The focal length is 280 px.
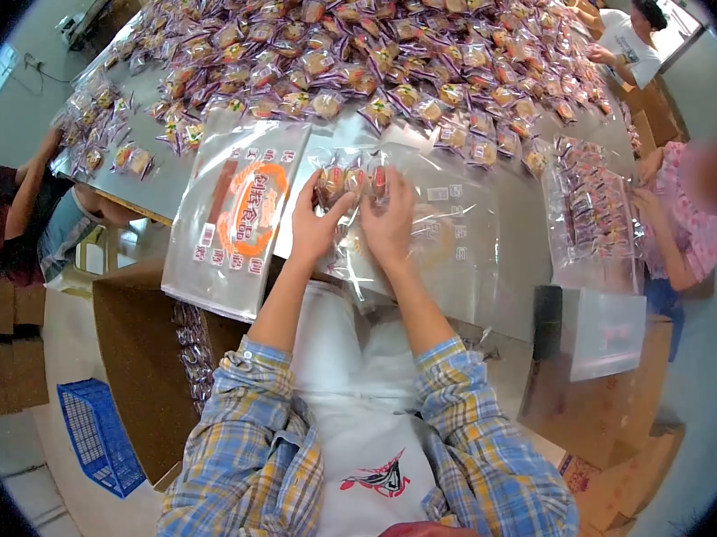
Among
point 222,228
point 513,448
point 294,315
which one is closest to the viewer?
point 513,448

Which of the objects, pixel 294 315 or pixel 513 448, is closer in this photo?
pixel 513 448

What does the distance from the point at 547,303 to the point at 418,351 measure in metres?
0.338

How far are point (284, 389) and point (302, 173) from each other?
381 millimetres

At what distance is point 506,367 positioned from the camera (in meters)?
1.249

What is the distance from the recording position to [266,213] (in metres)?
0.476

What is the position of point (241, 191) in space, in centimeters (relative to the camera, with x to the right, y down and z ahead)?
(-22.5, -14.8, 48.3)

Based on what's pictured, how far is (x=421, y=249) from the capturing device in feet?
1.668

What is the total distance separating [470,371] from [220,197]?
0.524 metres

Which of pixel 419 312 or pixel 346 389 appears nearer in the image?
pixel 419 312

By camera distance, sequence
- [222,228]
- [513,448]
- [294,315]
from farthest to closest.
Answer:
[222,228] > [294,315] > [513,448]

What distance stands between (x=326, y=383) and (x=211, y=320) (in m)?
0.592

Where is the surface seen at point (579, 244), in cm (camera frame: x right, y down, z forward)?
(54.1, -5.8, 51.5)

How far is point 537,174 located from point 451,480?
626 millimetres

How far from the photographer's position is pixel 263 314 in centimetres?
35.8

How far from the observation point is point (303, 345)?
0.528 m

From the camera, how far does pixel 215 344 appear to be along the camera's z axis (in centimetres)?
85.0

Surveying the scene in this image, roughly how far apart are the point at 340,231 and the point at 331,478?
0.385 meters

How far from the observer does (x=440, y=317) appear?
1.310ft

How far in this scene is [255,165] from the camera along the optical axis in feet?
1.624

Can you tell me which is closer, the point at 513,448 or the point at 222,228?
the point at 513,448

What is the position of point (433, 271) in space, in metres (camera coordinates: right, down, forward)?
(0.140, 0.006, 0.505)

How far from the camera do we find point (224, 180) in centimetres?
48.6
